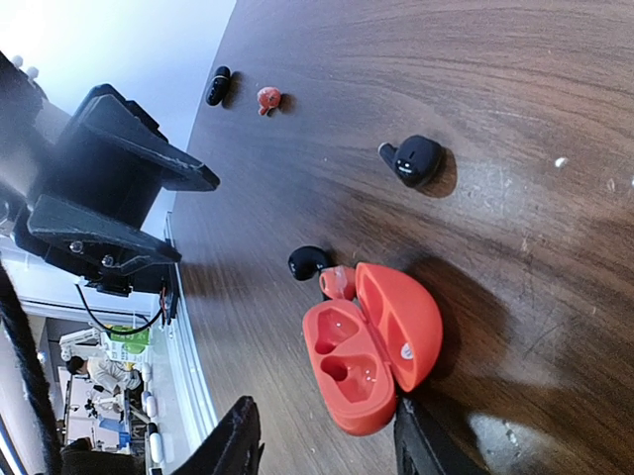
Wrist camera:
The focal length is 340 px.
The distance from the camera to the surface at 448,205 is 0.10 m.
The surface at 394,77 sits 0.13 m from the camera.
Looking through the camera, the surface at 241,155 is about 0.29 m away.
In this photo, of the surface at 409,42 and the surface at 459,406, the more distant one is the surface at 409,42.
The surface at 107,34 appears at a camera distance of 0.49 m.
